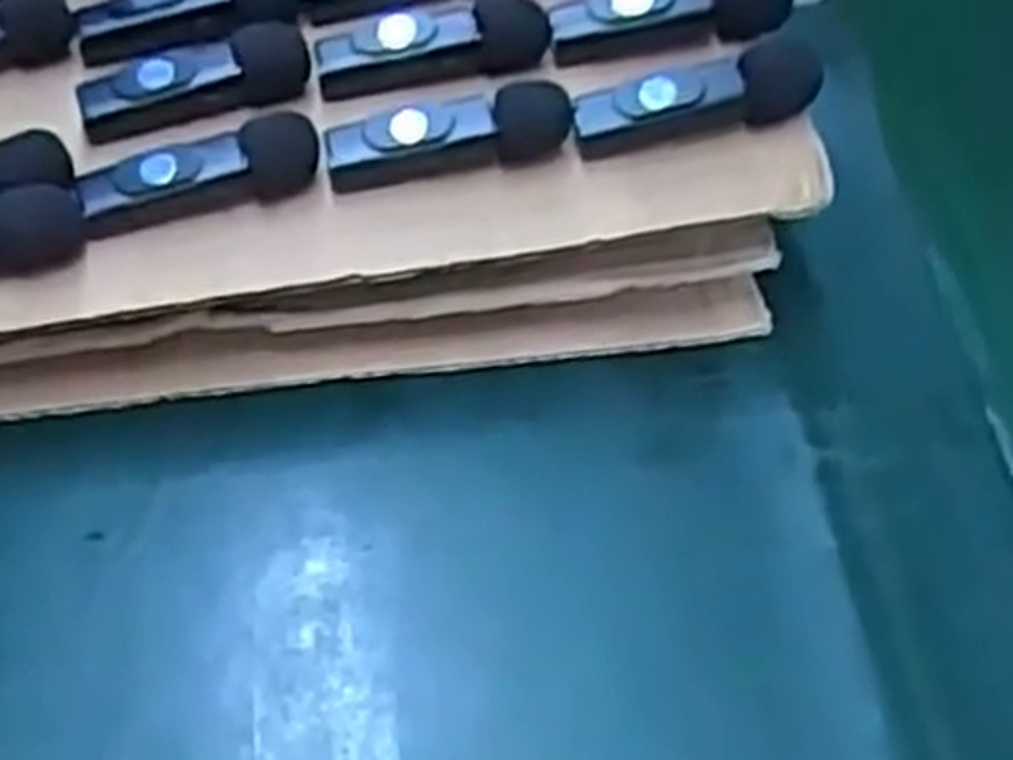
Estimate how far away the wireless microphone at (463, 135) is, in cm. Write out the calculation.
Edges: (325, 152), (573, 115)
Real size parallel to the image plane ≈ 6.5 cm
Size in the image = √((573 − 325)² + (152 − 115)²) = 251 px
Focal length ≈ 1400 px
Depth = focal length × real size ÷ size in the image = 1400 × 6.5 ÷ 251 = 36.3 cm
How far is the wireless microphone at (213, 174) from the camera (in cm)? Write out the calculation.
Edges: (82, 211), (319, 143)
Real size parallel to the image plane ≈ 6.4 cm
Size in the image = √((319 − 82)² + (211 − 143)²) = 247 px
Depth = focal length × real size ÷ size in the image = 1400 × 6.4 ÷ 247 = 36.3 cm
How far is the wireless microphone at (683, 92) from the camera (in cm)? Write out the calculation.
Edges: (575, 141), (822, 67)
Real size parallel to the image plane ≈ 6.8 cm
Size in the image = √((822 − 575)² + (141 − 67)²) = 258 px
Depth = focal length × real size ÷ size in the image = 1400 × 6.8 ÷ 258 = 36.9 cm
